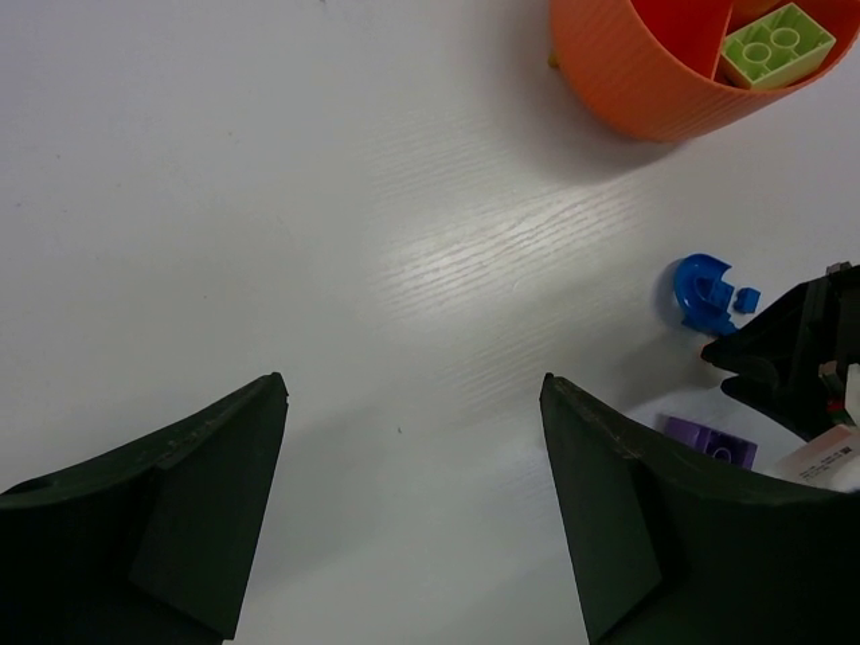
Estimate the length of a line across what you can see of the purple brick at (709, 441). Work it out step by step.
Actual size ~ 5.7 cm
Endpoints: (666, 427), (754, 457)
Apparent size = sqrt((754 - 666)**2 + (457 - 427)**2) = 93 px
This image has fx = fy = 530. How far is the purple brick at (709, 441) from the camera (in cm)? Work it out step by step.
Depth = focal length * actual size / apparent size = 530 * 5.7 / 93 = 32.5 cm
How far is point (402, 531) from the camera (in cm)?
31.0
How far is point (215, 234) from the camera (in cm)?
29.4
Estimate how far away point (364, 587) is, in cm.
30.5
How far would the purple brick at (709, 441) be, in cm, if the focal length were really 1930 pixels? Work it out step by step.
Depth = focal length * actual size / apparent size = 1930 * 5.7 / 93 = 118.3 cm
